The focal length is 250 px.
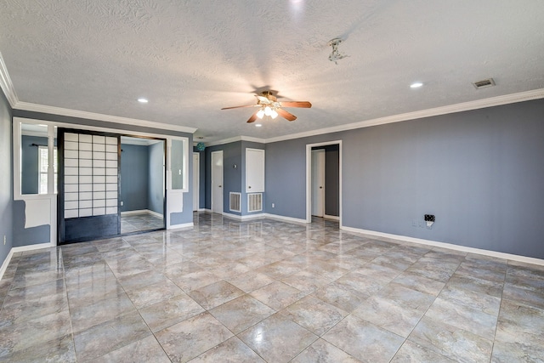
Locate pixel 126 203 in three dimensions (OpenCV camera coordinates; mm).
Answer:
(-4954, 751, 8328)

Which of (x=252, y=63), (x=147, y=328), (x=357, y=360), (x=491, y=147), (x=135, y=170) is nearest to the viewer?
(x=357, y=360)

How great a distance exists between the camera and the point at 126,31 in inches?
83.7

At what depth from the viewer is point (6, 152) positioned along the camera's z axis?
362 cm

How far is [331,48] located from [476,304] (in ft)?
9.80

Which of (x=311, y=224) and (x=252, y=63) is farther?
(x=311, y=224)

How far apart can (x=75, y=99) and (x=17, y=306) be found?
3032 millimetres

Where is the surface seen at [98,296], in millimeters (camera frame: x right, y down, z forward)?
(-1887, 1246, 2660)

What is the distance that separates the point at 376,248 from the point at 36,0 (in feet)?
17.0

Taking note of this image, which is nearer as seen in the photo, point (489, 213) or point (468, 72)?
point (468, 72)

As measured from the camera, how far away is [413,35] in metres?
2.21

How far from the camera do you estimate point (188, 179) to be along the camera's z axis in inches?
246

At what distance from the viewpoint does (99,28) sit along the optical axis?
2088 mm

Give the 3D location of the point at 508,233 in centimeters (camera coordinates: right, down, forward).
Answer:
(377, 83, 391)

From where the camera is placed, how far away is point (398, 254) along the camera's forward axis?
13.6 ft

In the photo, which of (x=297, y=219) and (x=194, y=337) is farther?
(x=297, y=219)

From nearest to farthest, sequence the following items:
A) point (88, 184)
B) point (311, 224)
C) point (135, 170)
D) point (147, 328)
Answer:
1. point (147, 328)
2. point (88, 184)
3. point (311, 224)
4. point (135, 170)

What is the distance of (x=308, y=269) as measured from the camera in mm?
3467

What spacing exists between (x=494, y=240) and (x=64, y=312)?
5.90 m

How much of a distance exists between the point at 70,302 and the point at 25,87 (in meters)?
3.02

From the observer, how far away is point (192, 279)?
122 inches

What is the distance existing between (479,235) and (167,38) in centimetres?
537

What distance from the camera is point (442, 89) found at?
356cm
